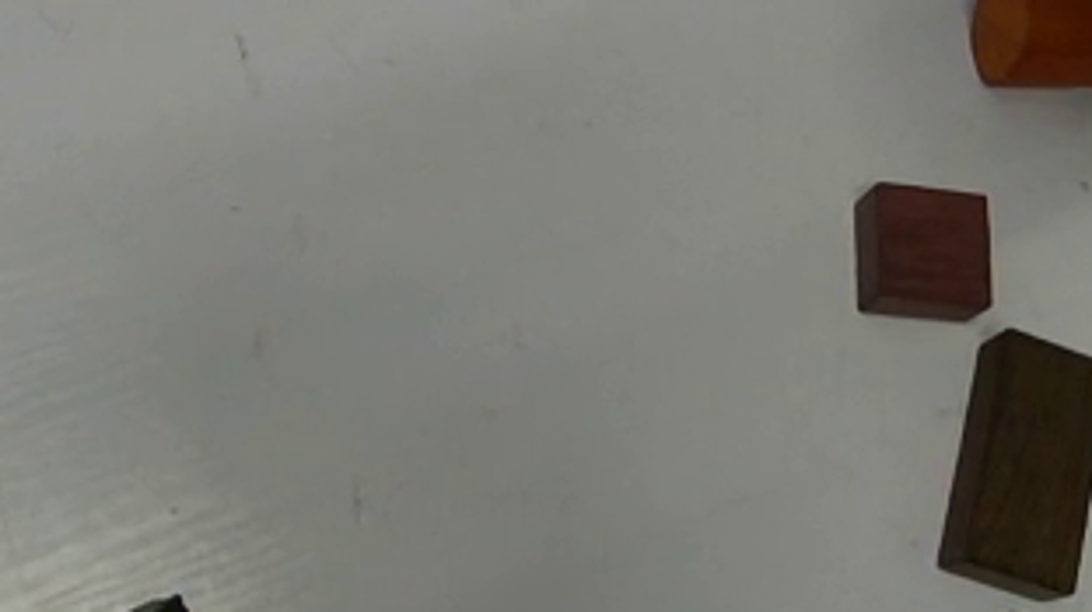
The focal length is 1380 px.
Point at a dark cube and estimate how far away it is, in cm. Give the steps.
Position in the image: (922, 250)
Endpoints: (855, 253), (988, 253)
Size in the image = 988 − 855 = 133 px
True size ≈ 3.2 cm
Depth = focal length × true size ÷ size in the image = 1380 × 3.2 ÷ 133 = 33.2 cm
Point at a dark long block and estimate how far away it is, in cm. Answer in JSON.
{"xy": [1027, 459], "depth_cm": 32.1}
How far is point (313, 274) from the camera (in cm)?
30.0
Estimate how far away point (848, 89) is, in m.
0.346
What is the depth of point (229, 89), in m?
0.304
